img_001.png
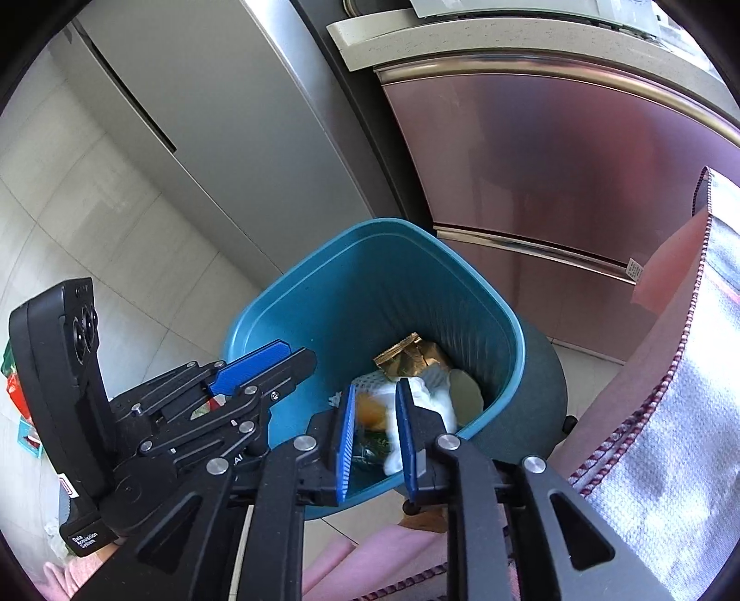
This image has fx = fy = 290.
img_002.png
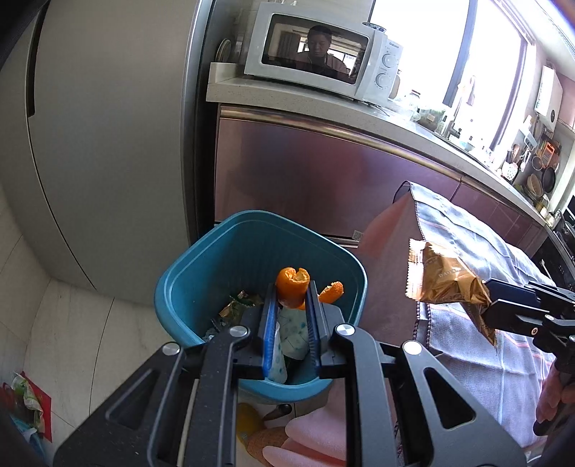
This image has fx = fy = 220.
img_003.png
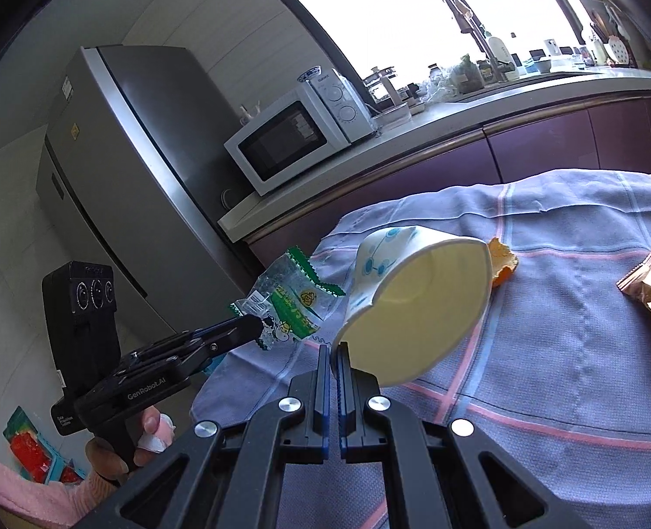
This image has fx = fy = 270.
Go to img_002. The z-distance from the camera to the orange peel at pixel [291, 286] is 11 centimeters.
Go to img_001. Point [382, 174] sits 44 centimeters from the camera.
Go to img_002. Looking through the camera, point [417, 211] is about 29 centimeters away.
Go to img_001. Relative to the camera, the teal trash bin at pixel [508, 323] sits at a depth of 14 centimeters.
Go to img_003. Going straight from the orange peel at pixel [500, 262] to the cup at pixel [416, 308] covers 10 centimeters.
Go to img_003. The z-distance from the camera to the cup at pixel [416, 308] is 14 centimeters.
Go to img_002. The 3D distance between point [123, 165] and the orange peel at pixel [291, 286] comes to 45 centimeters.
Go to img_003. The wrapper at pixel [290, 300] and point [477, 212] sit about 23 centimeters from each other.
